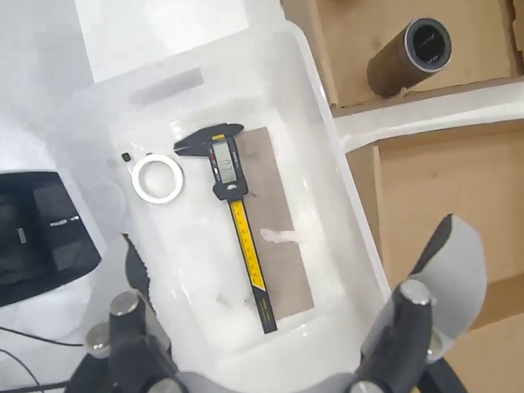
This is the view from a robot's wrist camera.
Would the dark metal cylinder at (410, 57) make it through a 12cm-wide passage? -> yes
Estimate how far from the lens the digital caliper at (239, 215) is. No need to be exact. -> Somewhere near 29cm.
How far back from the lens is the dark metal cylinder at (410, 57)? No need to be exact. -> I'd say 23cm.
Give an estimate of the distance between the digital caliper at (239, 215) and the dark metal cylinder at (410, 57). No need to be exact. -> That's roughly 22cm.
